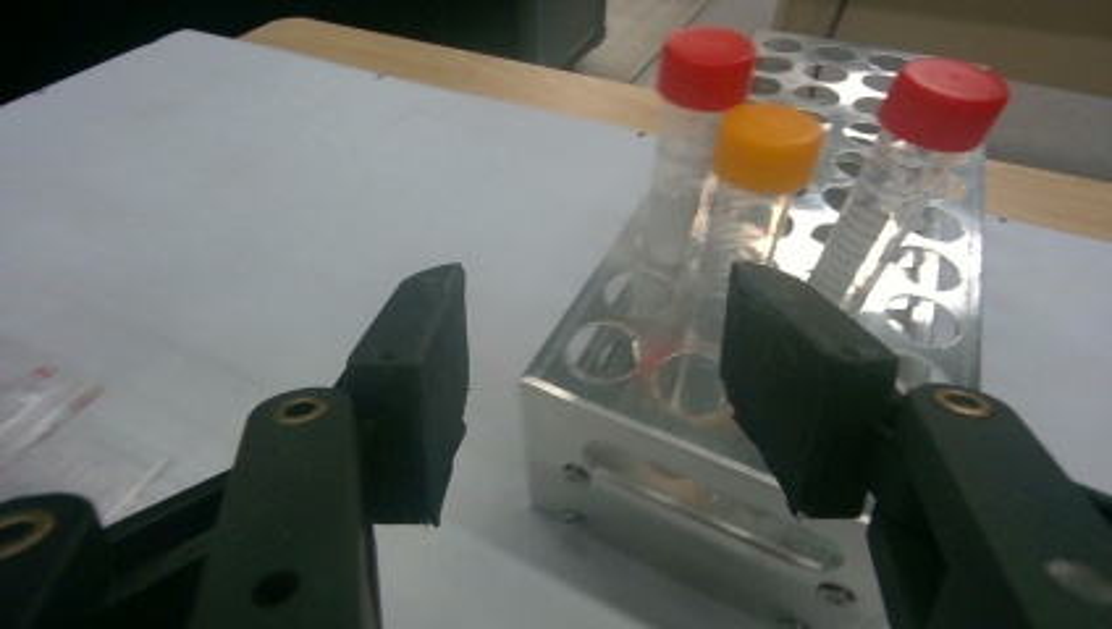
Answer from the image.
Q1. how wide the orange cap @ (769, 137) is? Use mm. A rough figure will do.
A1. 20 mm.

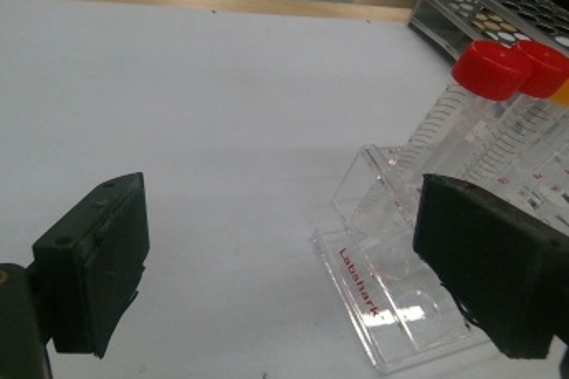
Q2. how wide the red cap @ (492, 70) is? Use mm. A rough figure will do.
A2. 21 mm.

